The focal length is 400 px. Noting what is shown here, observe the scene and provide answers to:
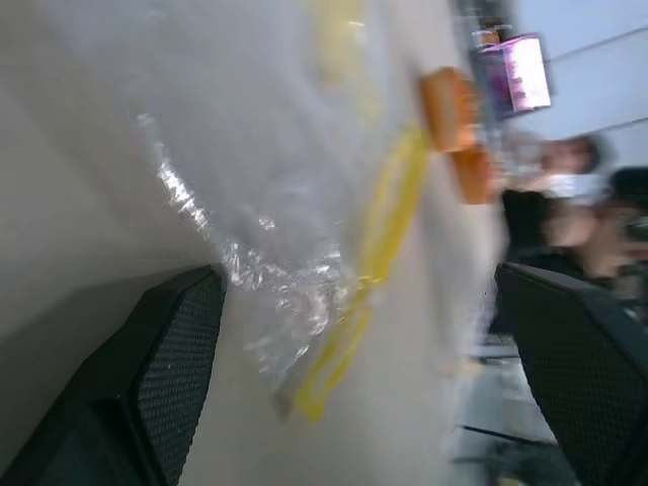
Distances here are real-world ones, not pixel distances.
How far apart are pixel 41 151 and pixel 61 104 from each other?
0.40 inches

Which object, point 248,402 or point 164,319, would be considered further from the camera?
point 248,402

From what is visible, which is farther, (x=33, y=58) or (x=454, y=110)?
(x=454, y=110)

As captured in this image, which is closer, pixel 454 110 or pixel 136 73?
pixel 136 73

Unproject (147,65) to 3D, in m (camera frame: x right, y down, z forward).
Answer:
(-0.039, -0.042, 0.088)

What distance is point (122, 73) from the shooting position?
0.08 meters

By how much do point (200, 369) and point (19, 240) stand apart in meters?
0.04

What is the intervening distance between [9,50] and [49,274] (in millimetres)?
39

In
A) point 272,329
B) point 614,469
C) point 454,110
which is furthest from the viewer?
point 454,110

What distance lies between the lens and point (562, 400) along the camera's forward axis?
73 mm

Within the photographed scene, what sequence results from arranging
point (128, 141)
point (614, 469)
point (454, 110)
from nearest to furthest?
point (614, 469)
point (128, 141)
point (454, 110)

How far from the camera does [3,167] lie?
0.07 m

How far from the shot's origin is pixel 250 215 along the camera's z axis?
112 mm

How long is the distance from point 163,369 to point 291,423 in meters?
0.06

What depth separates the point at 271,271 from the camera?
11.7 cm

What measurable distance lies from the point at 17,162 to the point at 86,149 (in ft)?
0.04

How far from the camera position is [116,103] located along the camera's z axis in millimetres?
81

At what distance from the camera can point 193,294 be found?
80 millimetres

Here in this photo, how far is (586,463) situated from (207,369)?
0.07 metres

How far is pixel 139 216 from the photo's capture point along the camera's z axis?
0.08 meters

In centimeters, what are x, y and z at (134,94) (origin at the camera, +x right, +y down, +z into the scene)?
(-4.1, -3.4, 8.4)

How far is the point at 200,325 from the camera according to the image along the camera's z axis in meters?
0.08

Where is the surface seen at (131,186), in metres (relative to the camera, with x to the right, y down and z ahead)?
(-0.040, -0.014, 0.082)
